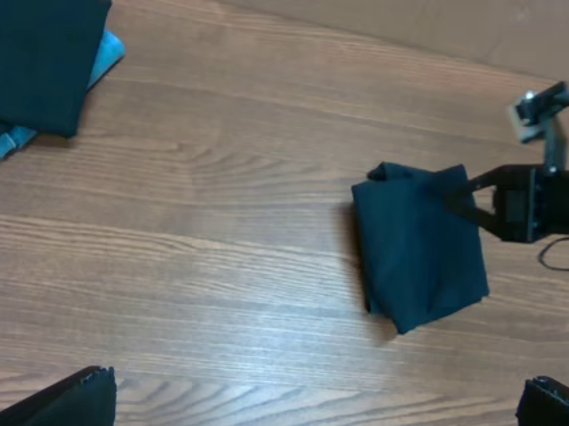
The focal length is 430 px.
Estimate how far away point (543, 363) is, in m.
0.56
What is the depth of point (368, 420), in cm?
48.1
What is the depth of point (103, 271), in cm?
46.7
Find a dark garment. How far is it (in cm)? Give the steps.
Position in the image: (420, 242)
Edges: (410, 169), (430, 321)
Apparent size = √((430 - 410)² + (321 - 169)²) = 153 px
Actual size ≈ 19.6 cm
Depth = focal length · actual size / apparent size = 430 · 19.6 / 153 = 55.1 cm
